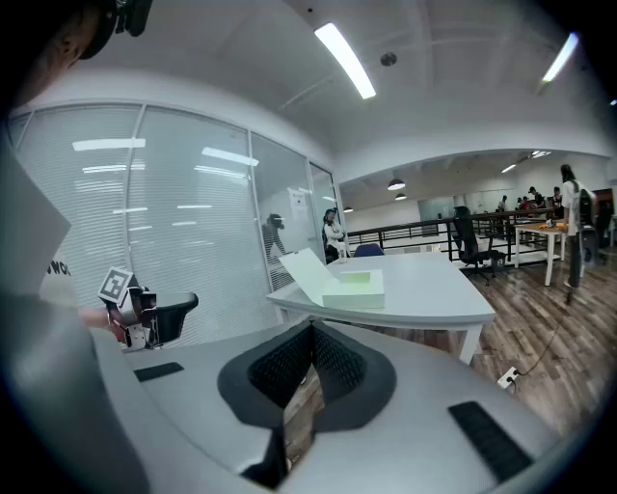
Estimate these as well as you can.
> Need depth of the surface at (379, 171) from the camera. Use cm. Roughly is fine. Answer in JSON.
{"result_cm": 244}
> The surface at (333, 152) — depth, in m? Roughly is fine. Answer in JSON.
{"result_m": 2.86}
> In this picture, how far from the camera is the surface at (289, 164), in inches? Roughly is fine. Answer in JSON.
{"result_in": 70}
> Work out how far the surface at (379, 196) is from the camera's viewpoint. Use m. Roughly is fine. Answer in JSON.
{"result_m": 5.08}
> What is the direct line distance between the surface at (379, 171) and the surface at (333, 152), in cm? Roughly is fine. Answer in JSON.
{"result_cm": 111}
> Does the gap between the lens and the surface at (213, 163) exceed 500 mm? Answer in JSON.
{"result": true}
